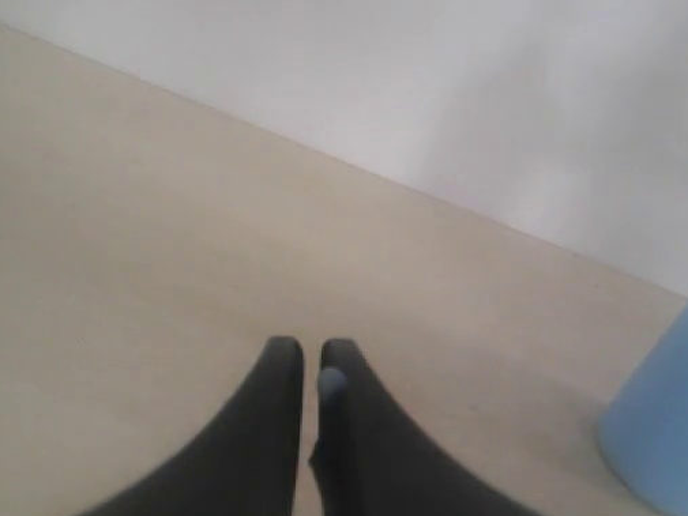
**Question:** What's the distance from my viewpoint to the spot at (158, 245)? In centimetres, please.
**Answer:** ~48.2 centimeters.

**Question:** Find the depth of the spot at (247, 321). In centimetres, please.
**Answer:** ~44.7 centimeters.

**Question:** How far off is the spot at (442, 277) from the spot at (158, 245)? In centimetres, please.
**Answer:** ~24.2 centimeters.

**Question:** Compared with the spot at (221, 379), is the spot at (153, 259) closer to the camera? True or false?
**Answer:** False.

**Question:** The spot at (442, 277) is how far from the camera? In centimetres, please.
**Answer:** ~58.2 centimeters.

**Question:** Estimate how far from the lens the spot at (74, 26) is. In centimetres, please.
**Answer:** ~70.1 centimeters.

